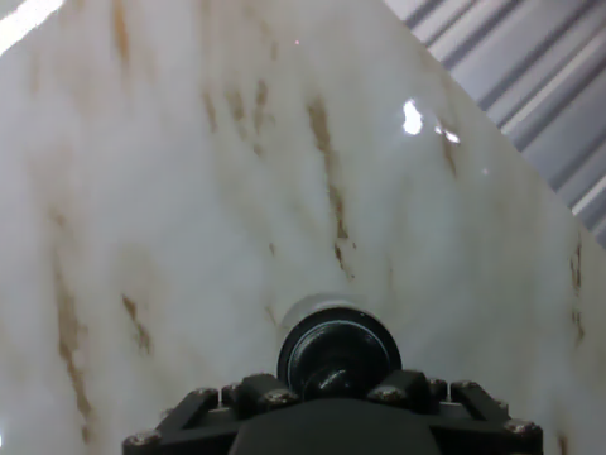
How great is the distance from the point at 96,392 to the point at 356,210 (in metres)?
0.239

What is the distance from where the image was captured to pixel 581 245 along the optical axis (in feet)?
1.482

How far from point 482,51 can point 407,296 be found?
0.208 m

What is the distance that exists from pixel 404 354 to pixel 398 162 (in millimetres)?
152

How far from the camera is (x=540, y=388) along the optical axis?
1.464ft

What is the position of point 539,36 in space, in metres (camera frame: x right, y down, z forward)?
(0.194, -0.157, 0.457)

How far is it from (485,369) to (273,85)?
0.280 metres

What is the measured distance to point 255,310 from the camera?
446 mm

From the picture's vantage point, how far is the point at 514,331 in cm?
44.7

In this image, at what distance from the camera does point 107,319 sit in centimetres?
44.4

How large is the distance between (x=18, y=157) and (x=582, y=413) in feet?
1.578

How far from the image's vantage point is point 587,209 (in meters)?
0.453

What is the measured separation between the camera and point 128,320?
444mm

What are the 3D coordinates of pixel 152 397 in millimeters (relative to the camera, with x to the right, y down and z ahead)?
(-113, 128, 443)

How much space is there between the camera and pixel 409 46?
453 millimetres

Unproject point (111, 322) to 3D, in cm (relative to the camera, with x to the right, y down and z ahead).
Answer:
(-14.4, 7.2, 44.4)

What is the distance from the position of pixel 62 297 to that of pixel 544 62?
16.61 inches

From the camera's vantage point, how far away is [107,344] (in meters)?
0.443
